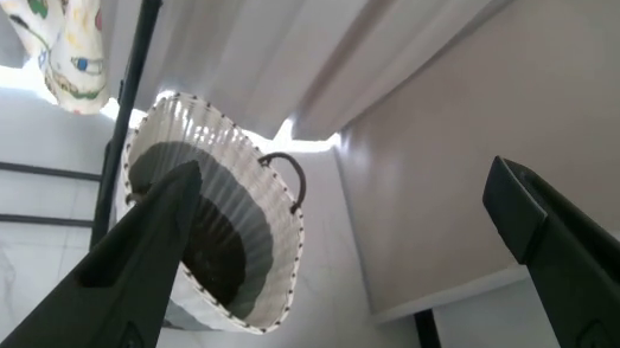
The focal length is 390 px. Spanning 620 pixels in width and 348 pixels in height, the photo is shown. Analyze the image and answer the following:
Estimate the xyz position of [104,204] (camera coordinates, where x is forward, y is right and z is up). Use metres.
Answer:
(1.043, -0.557, -0.082)

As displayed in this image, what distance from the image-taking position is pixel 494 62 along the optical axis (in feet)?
3.924

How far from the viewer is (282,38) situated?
119.4 centimetres

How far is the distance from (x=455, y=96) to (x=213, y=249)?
92.0 cm

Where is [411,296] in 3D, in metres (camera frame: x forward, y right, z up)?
(1.260, 0.338, -0.406)

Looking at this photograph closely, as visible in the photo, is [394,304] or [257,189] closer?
[257,189]

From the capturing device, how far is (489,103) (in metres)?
1.184

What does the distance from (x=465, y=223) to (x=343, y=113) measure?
2.148ft

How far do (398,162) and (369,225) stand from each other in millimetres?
265

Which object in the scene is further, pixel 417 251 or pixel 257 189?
pixel 417 251

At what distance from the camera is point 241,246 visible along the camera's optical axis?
105.3cm

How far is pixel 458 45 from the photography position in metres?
1.321

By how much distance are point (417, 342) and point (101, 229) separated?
3.794 feet

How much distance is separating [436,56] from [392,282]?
0.825 metres

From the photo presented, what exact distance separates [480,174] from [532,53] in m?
0.379

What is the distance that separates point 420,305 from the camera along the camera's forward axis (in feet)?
4.004

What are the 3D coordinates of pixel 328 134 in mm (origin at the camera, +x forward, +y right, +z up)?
(1644, 81, 170)

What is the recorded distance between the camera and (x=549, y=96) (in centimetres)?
104.3

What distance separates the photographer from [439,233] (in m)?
1.237

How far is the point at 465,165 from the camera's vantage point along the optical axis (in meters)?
1.213
